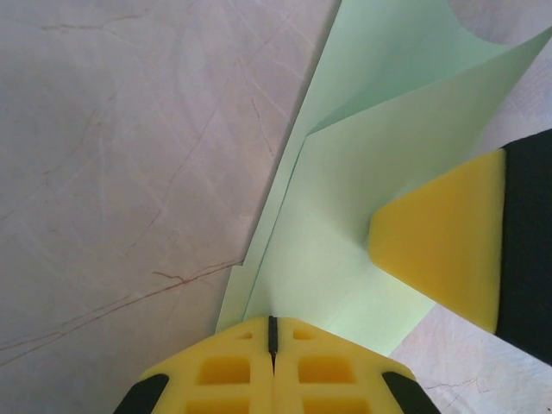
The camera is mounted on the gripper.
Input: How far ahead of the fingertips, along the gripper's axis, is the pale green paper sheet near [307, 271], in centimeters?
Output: Estimated 1.2 cm.
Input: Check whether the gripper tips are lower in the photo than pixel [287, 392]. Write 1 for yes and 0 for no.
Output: 0.
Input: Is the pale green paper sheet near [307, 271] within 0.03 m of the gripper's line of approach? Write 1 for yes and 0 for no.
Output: 1
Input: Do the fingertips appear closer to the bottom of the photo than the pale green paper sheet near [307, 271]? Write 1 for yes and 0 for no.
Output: 1.
